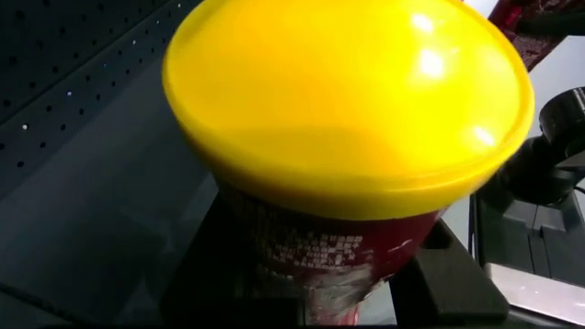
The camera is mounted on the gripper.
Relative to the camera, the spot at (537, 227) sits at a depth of 42.3 centimeters.
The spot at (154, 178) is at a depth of 28.0 centimeters.
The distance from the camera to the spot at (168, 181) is 27.8 centimeters.
